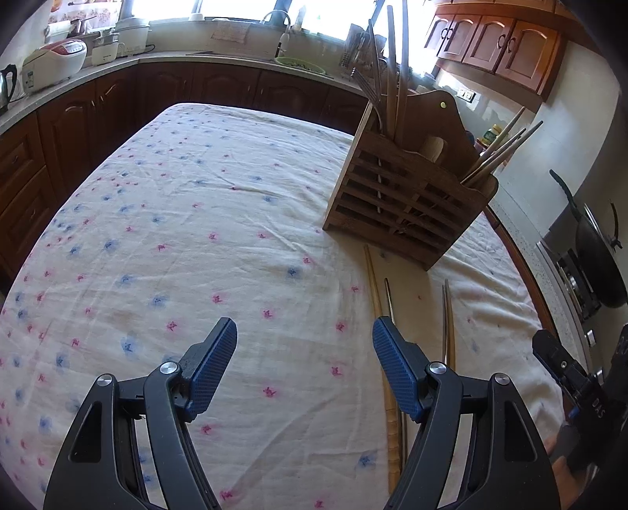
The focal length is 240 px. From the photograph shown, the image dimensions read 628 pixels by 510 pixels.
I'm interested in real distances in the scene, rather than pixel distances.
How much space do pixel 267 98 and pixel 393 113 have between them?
114.2cm

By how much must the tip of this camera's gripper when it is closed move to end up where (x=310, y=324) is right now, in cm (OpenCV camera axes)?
(0.6, 1.6, 4.8)

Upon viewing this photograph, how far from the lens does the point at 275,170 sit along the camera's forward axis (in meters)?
0.30

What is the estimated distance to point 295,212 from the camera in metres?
0.26

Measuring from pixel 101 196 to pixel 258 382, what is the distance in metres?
0.25

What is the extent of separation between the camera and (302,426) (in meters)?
0.13

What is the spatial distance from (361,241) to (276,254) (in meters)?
0.10

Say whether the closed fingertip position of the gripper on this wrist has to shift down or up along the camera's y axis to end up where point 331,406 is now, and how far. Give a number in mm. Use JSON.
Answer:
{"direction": "down", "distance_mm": 65}

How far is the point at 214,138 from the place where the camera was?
324mm

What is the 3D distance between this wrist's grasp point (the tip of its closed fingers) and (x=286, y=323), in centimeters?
4.6

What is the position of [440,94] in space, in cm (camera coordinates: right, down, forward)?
(14.4, -17.0, 17.9)

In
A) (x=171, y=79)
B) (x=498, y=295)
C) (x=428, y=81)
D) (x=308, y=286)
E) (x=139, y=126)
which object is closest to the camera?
(x=308, y=286)

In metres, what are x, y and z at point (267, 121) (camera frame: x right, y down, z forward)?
(-0.068, -0.264, 0.414)

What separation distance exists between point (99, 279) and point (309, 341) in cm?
17.3

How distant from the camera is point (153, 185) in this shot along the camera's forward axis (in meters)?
0.22

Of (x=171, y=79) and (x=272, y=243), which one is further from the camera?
(x=171, y=79)

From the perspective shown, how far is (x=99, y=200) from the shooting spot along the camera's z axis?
187mm

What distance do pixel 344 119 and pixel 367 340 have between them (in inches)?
49.09

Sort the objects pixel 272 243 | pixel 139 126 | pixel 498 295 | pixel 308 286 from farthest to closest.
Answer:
pixel 139 126
pixel 498 295
pixel 272 243
pixel 308 286

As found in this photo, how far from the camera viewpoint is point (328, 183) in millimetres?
320

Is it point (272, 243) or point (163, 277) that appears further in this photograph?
point (272, 243)

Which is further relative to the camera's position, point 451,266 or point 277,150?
point 277,150

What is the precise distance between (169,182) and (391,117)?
0.23m

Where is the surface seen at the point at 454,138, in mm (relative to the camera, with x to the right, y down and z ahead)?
(166, -130, 203)

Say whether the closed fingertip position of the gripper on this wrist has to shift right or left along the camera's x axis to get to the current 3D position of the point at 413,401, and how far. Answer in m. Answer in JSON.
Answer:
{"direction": "right", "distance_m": 0.038}

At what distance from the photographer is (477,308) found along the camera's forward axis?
251 mm

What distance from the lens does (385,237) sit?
24.9 cm
